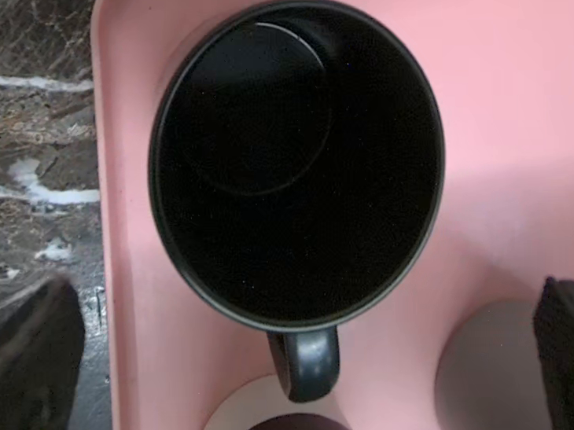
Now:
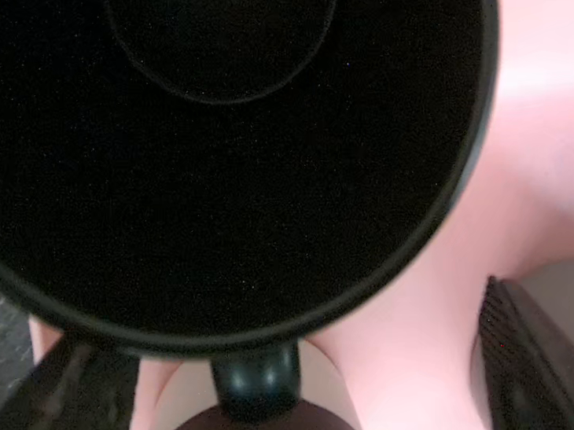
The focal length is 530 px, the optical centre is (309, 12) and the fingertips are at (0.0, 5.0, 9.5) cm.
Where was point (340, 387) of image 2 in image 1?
[339, 411]
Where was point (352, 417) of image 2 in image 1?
out of view
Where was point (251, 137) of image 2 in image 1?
[276, 215]
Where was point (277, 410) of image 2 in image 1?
[324, 390]
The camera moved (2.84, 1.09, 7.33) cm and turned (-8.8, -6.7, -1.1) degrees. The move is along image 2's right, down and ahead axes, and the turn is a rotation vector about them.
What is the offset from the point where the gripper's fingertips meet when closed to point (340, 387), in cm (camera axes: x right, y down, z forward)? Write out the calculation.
Same point in image 1: (339, 411)
Lens distortion: small
Without the rotation = (339, 411) rotated by (8.8, 6.7, 1.1) degrees = (390, 301)
Parallax in y = 301 - 387 = -86 px
Pixels from centre = 301 - 12 = 289 px
Depth = (focal length * move down - pixels from centre * move ahead) / parallax = (530 * 1.09 - 289 * 7.33) / (-86) = (577.7 - 2118.37) / (-86) = -1540.67 / (-86) = 17.9 cm
Right of the camera: about 1.1 cm
Down from the camera: about 11.9 cm
From the fingertips = (right, down, depth) - fingertips = (1.1, 11.9, 17.9) - (0.0, 5.0, 9.5) = (1.1, 6.9, 8.4) cm
Between the fingers? no
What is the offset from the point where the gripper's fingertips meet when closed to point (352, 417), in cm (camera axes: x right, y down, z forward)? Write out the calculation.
Same point in image 1: out of view, so can't triangulate
Depth by eye: about 16.1 cm
Right of the camera: about 1.3 cm
Down from the camera: about 11.5 cm
From the fingertips = (right, down, depth) - fingertips = (1.3, 11.5, 16.1) - (0.0, 5.0, 9.5) = (1.3, 6.5, 6.6) cm
Between the fingers? no
